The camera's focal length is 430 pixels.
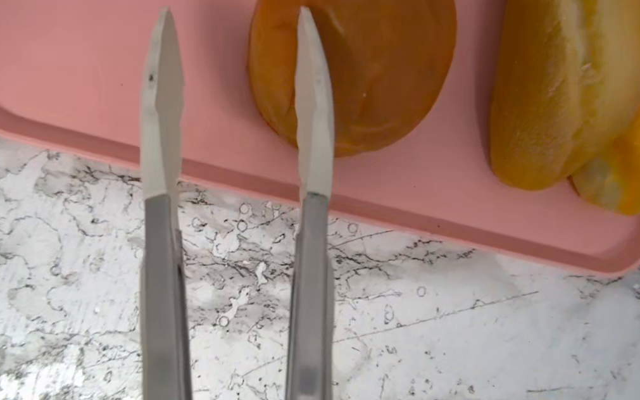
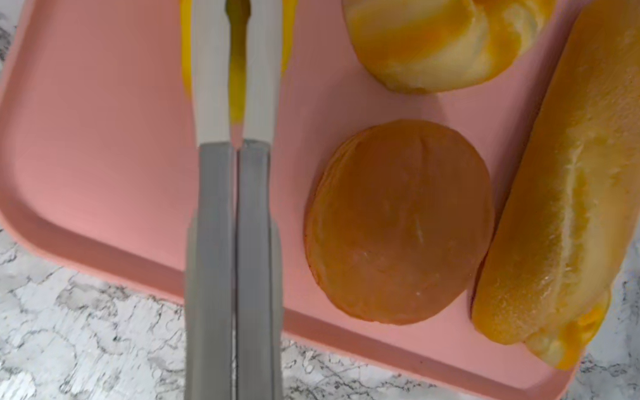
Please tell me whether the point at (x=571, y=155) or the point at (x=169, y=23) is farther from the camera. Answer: The point at (x=571, y=155).
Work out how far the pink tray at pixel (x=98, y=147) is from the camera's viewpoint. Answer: 0.160 metres.
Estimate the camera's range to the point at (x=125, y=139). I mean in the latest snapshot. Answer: 0.165 metres.
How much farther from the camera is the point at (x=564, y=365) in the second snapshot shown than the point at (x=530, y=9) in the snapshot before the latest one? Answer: 0.066 metres.
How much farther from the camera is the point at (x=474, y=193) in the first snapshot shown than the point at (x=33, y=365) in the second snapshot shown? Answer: 0.103 metres.
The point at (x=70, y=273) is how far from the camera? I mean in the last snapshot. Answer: 0.160 metres.
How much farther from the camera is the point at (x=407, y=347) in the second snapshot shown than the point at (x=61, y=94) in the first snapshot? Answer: 0.078 metres.
